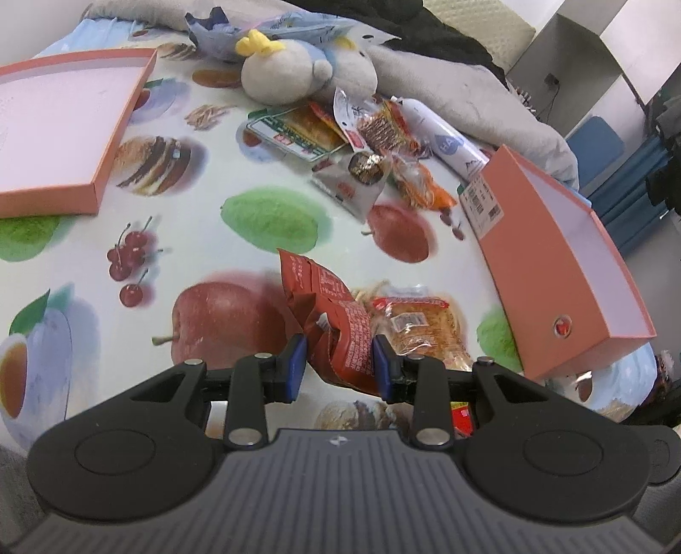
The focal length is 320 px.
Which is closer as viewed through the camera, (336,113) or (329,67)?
(329,67)

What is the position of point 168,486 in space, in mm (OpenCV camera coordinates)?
(-31, 39, 41)

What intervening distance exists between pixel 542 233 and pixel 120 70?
61.6 centimetres

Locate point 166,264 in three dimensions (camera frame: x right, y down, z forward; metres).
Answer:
(-0.132, -0.002, 0.217)

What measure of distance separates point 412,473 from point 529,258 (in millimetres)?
364

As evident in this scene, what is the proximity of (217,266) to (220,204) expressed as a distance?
0.068 meters

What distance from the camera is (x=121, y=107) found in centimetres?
28.3

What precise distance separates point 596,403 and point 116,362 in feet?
2.052

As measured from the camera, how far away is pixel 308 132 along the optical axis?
392mm

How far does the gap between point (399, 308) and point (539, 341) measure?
181mm

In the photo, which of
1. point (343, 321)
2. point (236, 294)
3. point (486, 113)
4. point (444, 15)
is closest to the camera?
point (343, 321)

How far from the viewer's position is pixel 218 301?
0.220 metres

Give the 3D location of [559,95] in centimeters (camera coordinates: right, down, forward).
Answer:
(157.2, -123.4, 163.9)

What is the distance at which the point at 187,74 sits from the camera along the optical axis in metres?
0.375

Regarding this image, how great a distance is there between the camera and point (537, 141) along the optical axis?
0.700 meters

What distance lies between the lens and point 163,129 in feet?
0.973

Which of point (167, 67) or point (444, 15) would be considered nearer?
point (167, 67)

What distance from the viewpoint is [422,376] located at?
9.2 cm

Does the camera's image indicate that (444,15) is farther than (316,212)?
Yes

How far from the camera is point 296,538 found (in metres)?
0.035

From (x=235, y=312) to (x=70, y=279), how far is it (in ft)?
0.439

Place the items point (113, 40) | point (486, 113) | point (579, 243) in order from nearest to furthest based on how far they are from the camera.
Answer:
point (113, 40)
point (579, 243)
point (486, 113)

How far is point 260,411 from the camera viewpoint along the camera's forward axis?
70 mm
